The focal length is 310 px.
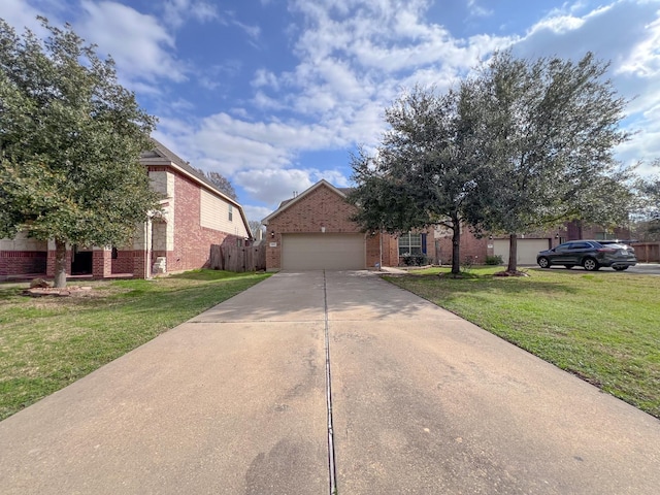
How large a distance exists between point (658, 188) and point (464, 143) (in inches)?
1089

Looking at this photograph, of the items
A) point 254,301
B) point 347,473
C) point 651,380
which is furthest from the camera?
point 254,301

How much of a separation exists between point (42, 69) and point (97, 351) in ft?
26.9

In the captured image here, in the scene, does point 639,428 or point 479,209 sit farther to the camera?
point 479,209

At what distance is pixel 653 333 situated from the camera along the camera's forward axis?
14.8 ft

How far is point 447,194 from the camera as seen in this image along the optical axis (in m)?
10.1

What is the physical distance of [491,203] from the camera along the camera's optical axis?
9828 millimetres

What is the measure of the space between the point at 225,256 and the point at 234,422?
17043mm

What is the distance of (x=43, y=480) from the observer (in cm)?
185

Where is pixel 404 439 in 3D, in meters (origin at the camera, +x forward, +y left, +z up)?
(2.21, -0.54, -1.39)

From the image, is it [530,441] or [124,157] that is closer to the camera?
[530,441]

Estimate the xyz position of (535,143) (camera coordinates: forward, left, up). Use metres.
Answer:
(11.29, -7.60, 3.83)

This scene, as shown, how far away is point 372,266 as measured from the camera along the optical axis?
17812mm

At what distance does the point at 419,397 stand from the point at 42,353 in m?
4.73

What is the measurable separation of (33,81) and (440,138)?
12.1m

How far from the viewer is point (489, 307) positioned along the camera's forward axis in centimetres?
647

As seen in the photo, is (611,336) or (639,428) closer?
(639,428)

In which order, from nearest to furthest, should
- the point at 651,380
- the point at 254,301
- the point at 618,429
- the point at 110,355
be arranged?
the point at 618,429 < the point at 651,380 < the point at 110,355 < the point at 254,301

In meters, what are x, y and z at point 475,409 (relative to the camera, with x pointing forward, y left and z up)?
(2.60, -1.24, -1.38)

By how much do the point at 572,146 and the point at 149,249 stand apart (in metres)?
17.3

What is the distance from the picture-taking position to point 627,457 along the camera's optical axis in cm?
204

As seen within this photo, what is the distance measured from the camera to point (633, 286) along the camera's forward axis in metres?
9.37

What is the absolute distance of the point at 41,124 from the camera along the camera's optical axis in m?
7.52
